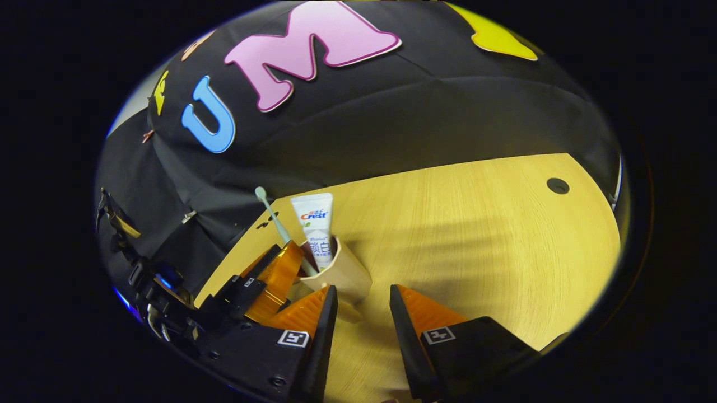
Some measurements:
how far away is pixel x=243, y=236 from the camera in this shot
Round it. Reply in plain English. Looks like 24 inches.
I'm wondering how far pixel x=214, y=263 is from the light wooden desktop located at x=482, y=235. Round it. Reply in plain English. About 45 inches.
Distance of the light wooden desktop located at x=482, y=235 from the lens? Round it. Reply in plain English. 9 inches.
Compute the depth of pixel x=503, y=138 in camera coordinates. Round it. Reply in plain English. Depth: 11 inches.
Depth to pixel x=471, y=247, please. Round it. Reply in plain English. The depth is 8 inches.
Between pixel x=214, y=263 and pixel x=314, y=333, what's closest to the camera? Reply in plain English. Pixel x=314, y=333 is in front.
